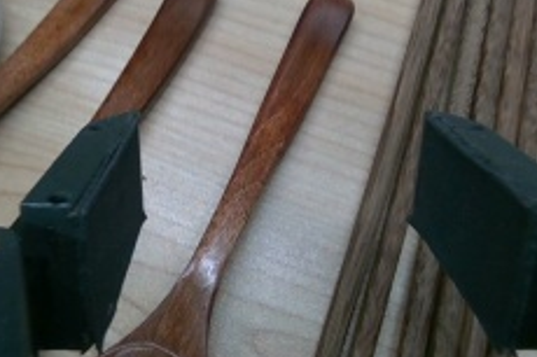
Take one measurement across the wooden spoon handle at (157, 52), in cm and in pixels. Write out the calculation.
Actual size ≈ 1.4 cm
Edge pixels: (141, 42), (177, 64)
Size in pixels = sqrt((177 - 141)^2 + (64 - 42)^2) = 42 px
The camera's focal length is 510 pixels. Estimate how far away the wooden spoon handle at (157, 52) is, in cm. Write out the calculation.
Depth = focal length * actual size / size in pixels = 510 * 1.4 / 42 = 17.0 cm
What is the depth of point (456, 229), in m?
0.083
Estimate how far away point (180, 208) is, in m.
0.141
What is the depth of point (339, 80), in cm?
16.1
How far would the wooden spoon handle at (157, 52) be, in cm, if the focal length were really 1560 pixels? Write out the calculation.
Depth = focal length * actual size / size in pixels = 1560 * 1.4 / 42 = 52.0 cm
